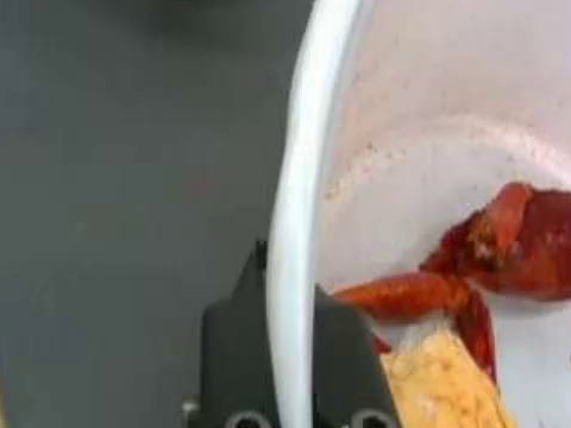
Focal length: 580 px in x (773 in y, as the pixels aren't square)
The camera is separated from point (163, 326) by twenty-five centimetres.
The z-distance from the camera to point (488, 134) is twenty-one centimetres.
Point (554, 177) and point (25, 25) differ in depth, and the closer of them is point (554, 177).
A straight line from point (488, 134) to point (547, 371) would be six centimetres long.
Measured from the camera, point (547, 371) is twenty centimetres away.
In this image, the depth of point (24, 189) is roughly twenty-six centimetres.
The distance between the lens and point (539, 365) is twenty centimetres.
